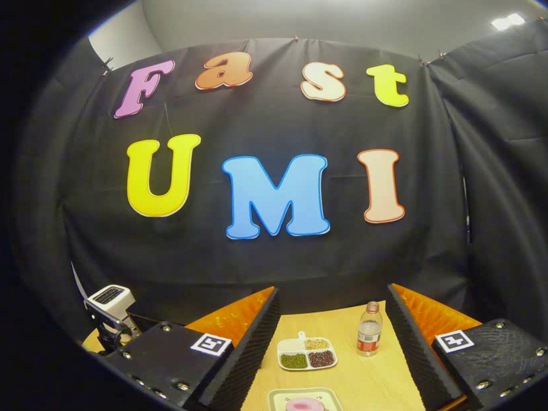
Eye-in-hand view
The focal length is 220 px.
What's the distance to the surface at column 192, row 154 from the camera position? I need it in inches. 25.7
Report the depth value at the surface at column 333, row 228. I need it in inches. 26.2
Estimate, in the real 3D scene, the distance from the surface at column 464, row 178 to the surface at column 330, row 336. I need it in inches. 31.7
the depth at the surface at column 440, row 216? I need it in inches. 23.6
